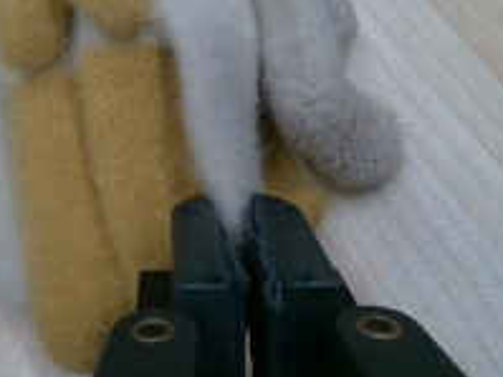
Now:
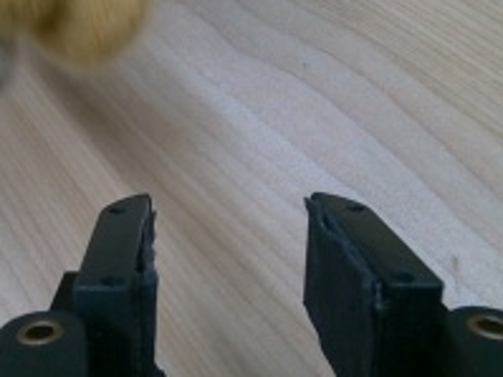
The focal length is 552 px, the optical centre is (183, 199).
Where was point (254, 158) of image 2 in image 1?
[424, 57]
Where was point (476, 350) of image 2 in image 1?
on the gripper
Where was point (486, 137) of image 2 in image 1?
out of view
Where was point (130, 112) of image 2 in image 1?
out of view
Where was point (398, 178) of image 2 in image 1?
out of view
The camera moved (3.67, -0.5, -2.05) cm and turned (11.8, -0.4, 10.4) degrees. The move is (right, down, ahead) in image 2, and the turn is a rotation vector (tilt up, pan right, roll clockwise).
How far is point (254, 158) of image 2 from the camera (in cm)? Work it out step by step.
In image 1: (424, 57)
Lens distortion: small
With the camera's turn undone = (424, 57) rotated by (-11.8, 0.4, -10.4) degrees = (401, 133)
Parallax in x = 401 - 254 = 147 px
Pixels from centre = 401 - 183 = 218 px
Depth = (focal length * move right - pixels from centre * move ahead) / parallax = (552 * 3.67 - 218 * (-2.05)) / 147 = (2025.84 - (-446.9)) / 147 = 2472.74 / 147 = 16.8 cm
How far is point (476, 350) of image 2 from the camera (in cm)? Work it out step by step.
In image 1: it moves with the camera, so can't triangulate
Depth by eye ≈ 6.4 cm
